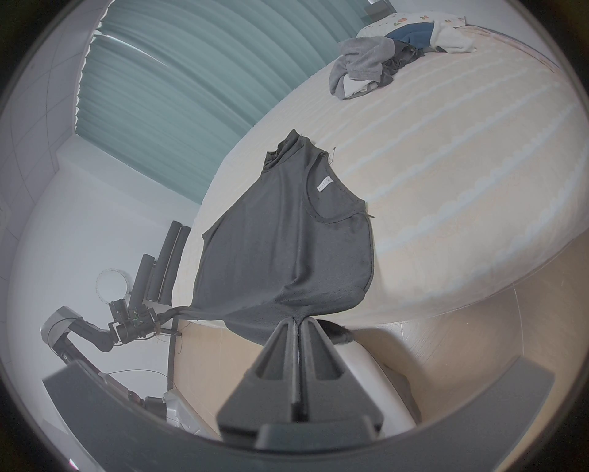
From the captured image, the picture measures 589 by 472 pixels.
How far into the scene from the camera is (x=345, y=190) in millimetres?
241

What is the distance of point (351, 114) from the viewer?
31.7 centimetres

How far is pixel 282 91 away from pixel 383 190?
163.6 centimetres

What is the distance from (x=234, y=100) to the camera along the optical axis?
1214 mm

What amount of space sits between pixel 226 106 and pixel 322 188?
172.3 centimetres

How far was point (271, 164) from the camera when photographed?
45.2 cm

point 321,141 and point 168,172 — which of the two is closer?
point 321,141

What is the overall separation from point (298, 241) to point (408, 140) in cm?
24.4

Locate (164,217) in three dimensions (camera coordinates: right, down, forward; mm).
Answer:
(-1956, -279, 1979)

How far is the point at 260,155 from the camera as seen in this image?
2.037 feet

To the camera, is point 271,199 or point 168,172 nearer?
point 271,199

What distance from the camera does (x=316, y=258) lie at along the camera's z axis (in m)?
0.227

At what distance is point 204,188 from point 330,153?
245.4 cm

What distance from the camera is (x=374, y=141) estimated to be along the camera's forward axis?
0.242 meters

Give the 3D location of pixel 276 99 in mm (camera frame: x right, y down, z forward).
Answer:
(-172, -1313, 1240)

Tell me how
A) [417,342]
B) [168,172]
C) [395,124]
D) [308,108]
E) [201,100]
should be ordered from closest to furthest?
[395,124], [417,342], [308,108], [201,100], [168,172]

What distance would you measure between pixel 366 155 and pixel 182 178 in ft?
8.495

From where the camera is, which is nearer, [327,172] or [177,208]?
[327,172]

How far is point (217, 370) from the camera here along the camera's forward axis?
0.915 metres

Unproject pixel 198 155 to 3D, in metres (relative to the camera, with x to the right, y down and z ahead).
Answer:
(-1.230, -1.020, 1.710)

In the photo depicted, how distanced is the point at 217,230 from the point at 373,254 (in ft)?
1.814

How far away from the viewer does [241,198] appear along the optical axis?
0.533 meters

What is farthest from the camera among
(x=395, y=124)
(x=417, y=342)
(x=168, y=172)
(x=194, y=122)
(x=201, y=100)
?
(x=168, y=172)
